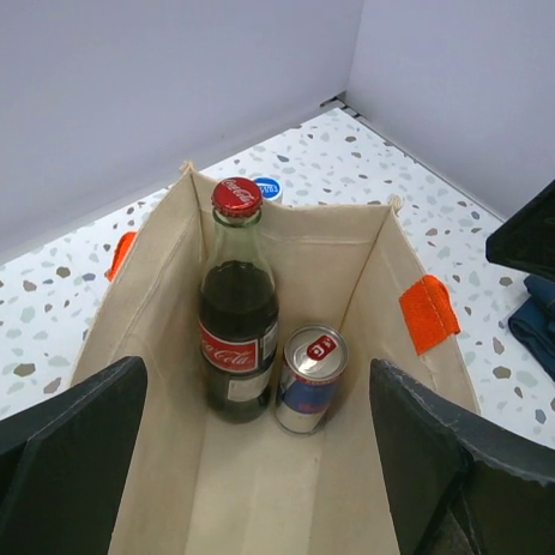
[INFO] L/R of the cola bottle w.r.t. gripper: left
[INFO] the canvas bag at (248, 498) forward distance from tips along the gripper's axis: 6 cm
[INFO] the orange strap at (427, 311) separation from fingertips: 15 cm
[INFO] fingertip plane to the cola bottle: 12 cm
[INFO] gripper lateral delta to the canvas bag: left by 2 cm
